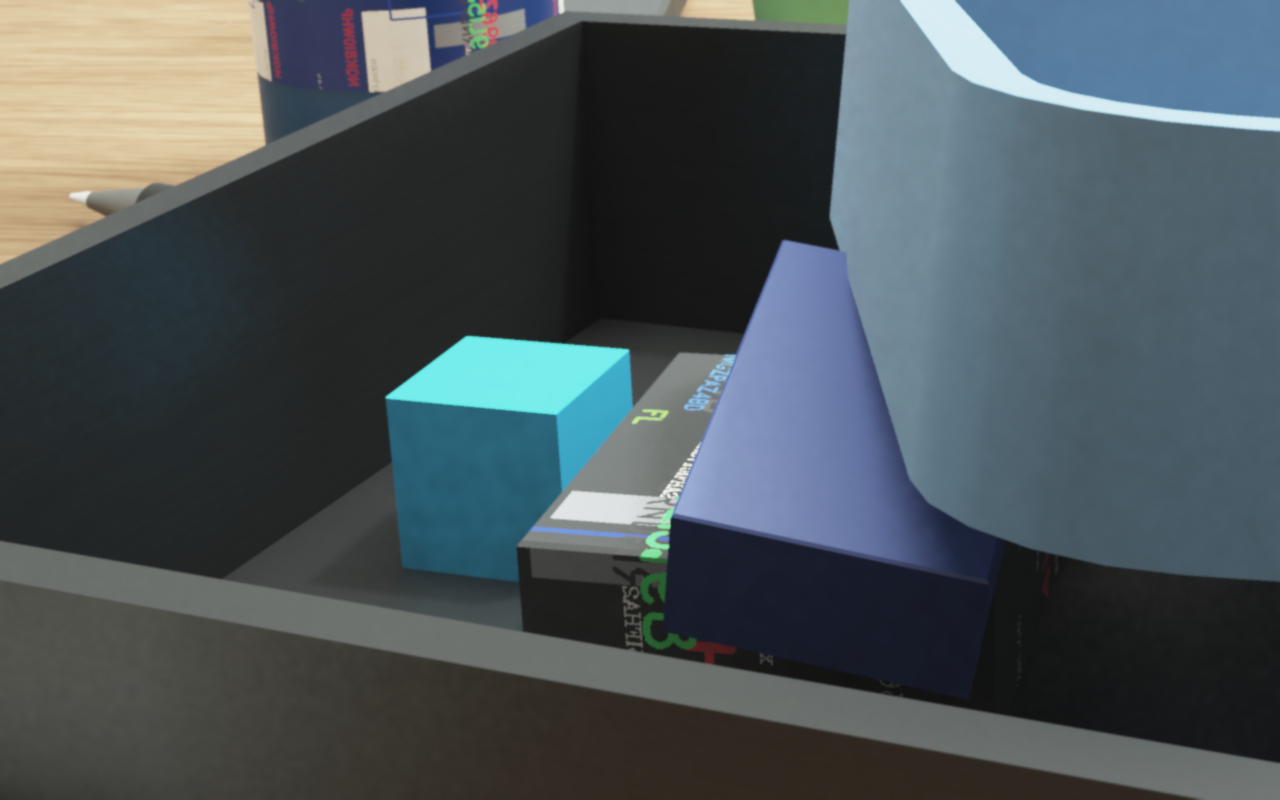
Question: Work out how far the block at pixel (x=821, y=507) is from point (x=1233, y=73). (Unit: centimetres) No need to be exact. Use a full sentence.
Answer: A string stretched from the block at pixel (x=821, y=507) to point (x=1233, y=73) would measure 15 centimeters.

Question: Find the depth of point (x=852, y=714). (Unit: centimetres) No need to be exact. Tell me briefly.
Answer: Along the camera's viewing axis, point (x=852, y=714) is 24 centimeters out.

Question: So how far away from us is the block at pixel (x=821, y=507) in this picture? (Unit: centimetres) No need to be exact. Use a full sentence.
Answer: The distance between the camera and the block at pixel (x=821, y=507) comes out to 34 centimeters.

